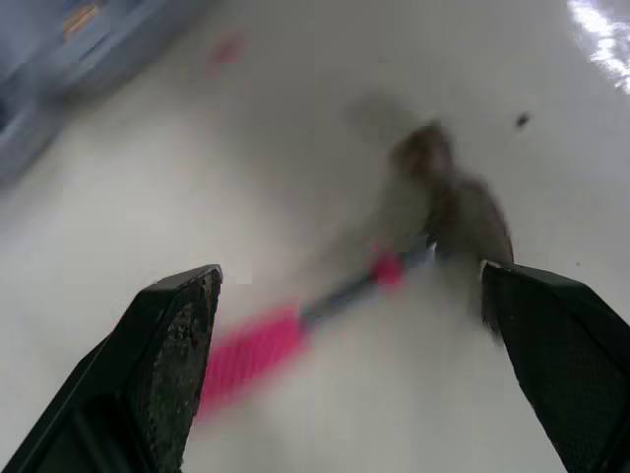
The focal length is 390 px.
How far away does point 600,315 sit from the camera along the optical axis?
0.07 m

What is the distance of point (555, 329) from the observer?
74mm

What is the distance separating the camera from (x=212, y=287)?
9.9 cm

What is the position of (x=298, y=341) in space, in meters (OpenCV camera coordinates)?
(-0.008, 0.040, 0.149)

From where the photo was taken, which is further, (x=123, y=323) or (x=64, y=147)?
(x=64, y=147)

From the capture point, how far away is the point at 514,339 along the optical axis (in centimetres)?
9.0

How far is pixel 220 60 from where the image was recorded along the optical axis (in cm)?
14.8

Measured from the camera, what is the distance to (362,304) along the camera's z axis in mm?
146

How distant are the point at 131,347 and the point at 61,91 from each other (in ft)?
0.45

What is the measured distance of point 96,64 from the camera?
148 millimetres

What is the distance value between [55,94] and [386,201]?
13.6 cm

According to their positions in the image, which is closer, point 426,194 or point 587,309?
point 587,309

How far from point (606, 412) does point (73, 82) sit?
190 millimetres

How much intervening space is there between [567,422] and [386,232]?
0.08 meters

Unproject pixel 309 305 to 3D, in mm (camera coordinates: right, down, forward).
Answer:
(-4, 26, 149)

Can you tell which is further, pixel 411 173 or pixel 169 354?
pixel 411 173

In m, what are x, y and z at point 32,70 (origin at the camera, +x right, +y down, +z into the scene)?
(-0.107, -0.062, 0.142)

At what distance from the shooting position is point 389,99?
0.14 metres

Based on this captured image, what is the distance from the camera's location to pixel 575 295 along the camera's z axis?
7.3cm

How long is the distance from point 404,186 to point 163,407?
4.22 inches

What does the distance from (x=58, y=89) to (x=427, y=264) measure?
0.516 ft
